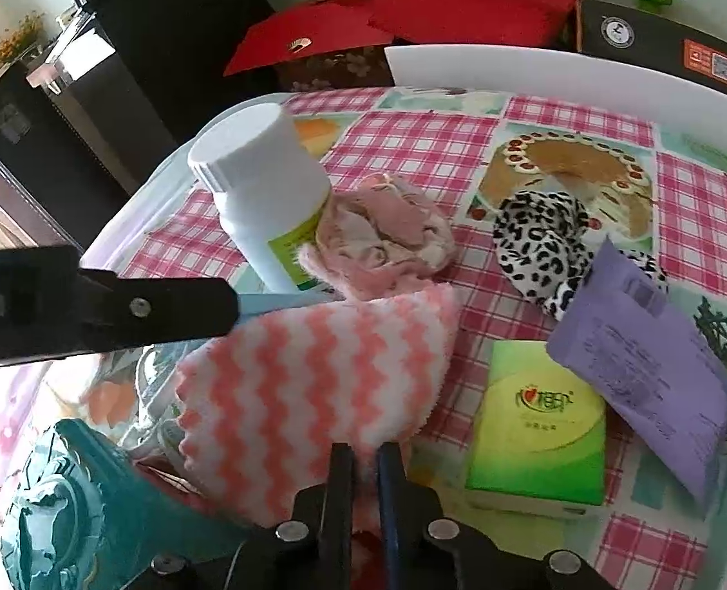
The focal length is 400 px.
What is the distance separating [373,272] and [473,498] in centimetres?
10.3

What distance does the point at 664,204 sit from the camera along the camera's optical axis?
0.612 feet

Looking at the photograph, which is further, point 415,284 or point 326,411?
point 415,284

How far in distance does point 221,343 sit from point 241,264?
0.143 metres

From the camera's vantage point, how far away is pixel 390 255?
0.603 ft

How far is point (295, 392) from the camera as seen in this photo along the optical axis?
12.3cm

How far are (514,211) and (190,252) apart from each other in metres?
0.226

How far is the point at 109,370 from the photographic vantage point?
0.227 metres

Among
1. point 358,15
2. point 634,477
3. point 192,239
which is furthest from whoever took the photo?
point 358,15

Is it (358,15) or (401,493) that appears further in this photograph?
(358,15)

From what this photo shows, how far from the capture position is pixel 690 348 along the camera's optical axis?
10.6cm

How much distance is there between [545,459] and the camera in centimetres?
10.7

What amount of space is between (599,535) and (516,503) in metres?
0.041

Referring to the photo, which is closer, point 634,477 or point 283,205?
point 634,477

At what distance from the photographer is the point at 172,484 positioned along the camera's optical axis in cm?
12.5

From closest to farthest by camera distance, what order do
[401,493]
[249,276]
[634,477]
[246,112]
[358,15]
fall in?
[401,493]
[634,477]
[246,112]
[249,276]
[358,15]

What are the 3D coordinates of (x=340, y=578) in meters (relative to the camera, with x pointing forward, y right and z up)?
(0.062, -0.004, -0.055)

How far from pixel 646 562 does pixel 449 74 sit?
0.423m

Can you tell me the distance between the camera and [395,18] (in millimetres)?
355

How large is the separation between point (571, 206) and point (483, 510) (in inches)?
5.28

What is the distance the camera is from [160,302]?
95 millimetres

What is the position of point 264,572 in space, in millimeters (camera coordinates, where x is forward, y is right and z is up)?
(58, -19, -51)

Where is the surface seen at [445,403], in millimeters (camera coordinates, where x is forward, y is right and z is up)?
(158, 34, -45)
